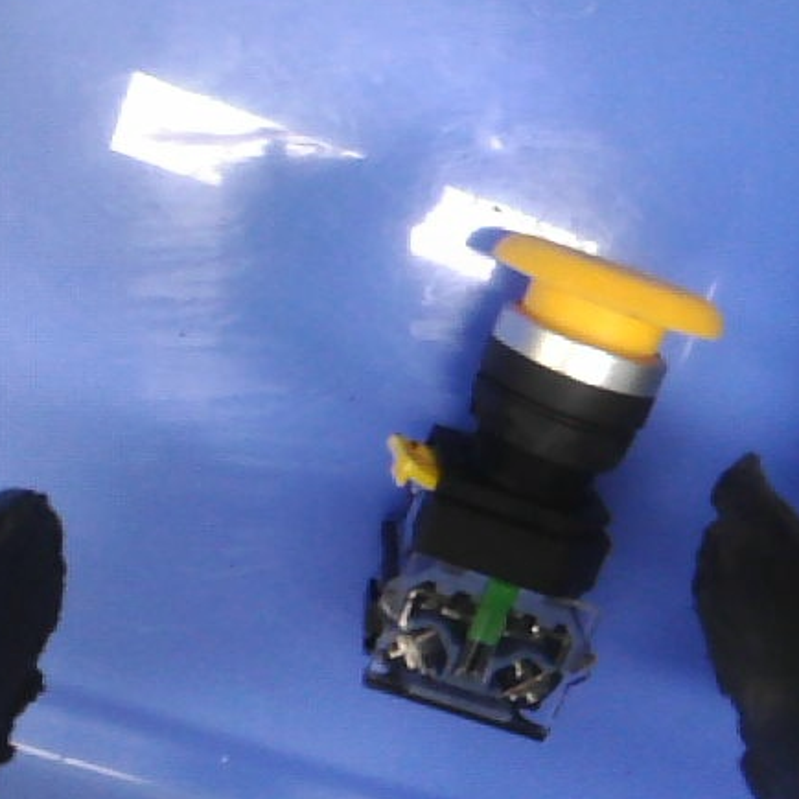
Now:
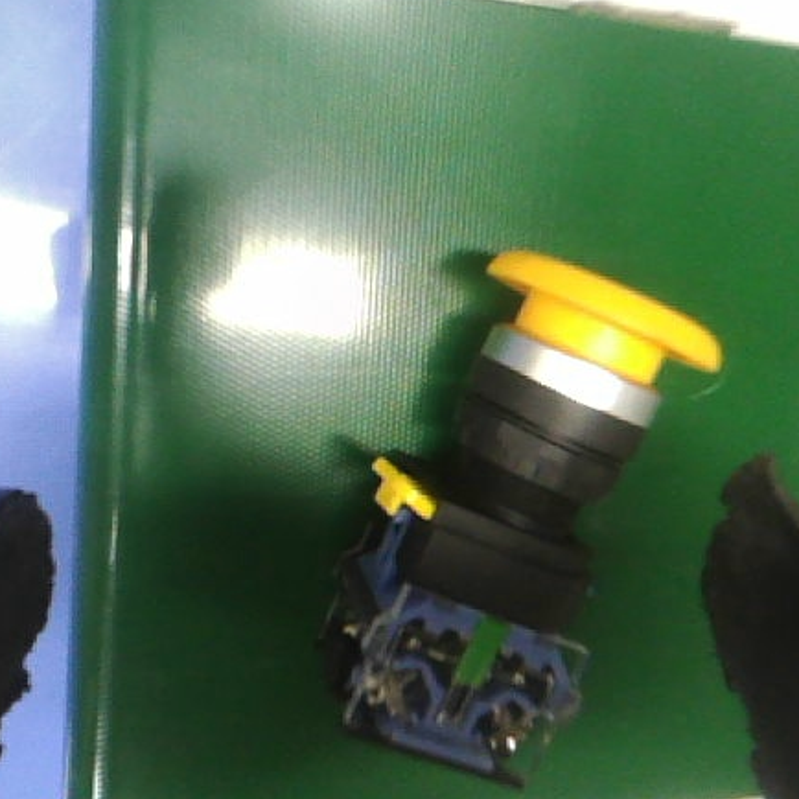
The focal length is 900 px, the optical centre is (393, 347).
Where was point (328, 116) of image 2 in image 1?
out of view
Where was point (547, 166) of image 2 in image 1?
out of view
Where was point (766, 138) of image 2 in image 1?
out of view
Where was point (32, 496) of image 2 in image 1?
on the gripper
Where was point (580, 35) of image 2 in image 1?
out of view
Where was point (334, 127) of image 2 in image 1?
out of view
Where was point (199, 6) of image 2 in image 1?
out of view
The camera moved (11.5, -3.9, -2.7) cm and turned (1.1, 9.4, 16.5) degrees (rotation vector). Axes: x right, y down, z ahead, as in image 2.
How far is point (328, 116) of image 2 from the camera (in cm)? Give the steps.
Same point in image 1: out of view, so can't triangulate
Depth: about 15.1 cm
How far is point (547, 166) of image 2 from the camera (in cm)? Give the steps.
Same point in image 1: out of view, so can't triangulate
Depth: about 16.0 cm
